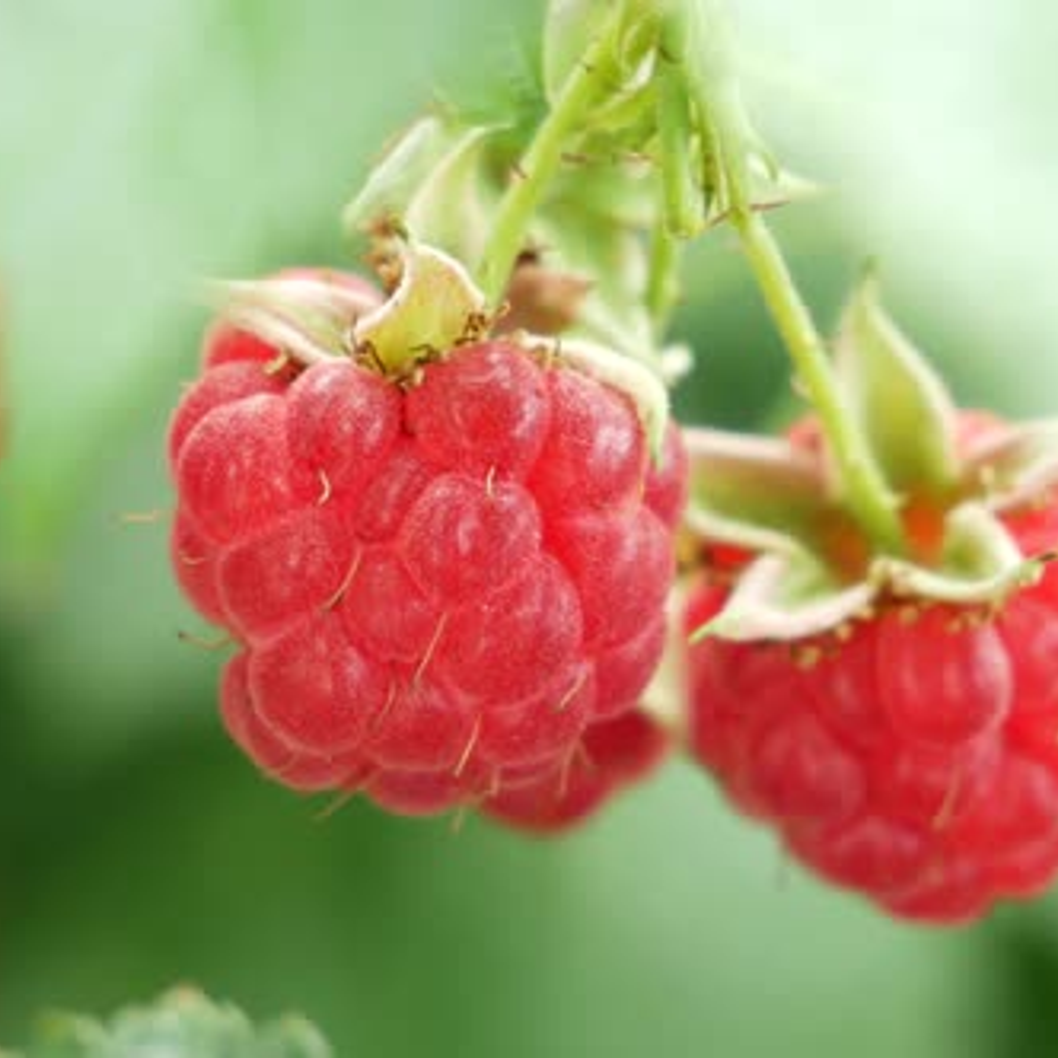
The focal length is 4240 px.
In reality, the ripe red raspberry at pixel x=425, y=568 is 19 millimetres wide.
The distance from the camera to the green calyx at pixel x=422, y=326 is 151 millimetres.
